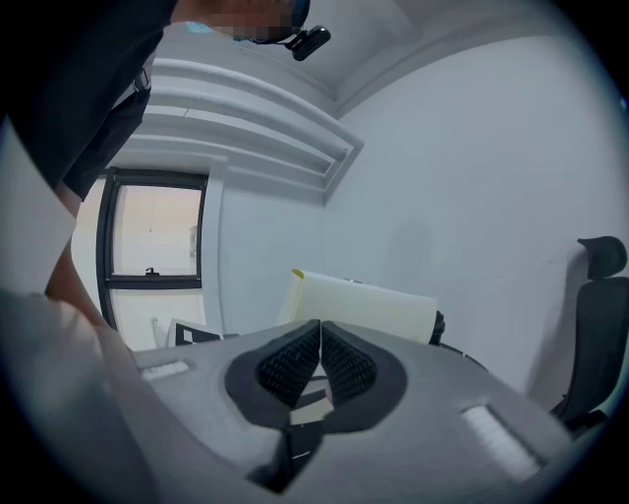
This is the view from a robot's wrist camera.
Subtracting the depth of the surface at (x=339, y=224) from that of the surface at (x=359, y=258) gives -6.8 inches.
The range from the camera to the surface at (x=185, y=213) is 39.4 inches.
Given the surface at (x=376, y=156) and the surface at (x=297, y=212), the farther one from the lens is the surface at (x=297, y=212).
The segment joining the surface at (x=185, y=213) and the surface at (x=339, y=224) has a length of 52.8 inches.
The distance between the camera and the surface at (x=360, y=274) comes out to 43.4 inches.
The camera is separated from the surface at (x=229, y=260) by 38.2 inches.
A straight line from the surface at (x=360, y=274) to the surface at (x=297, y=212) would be 29.0 inches long.
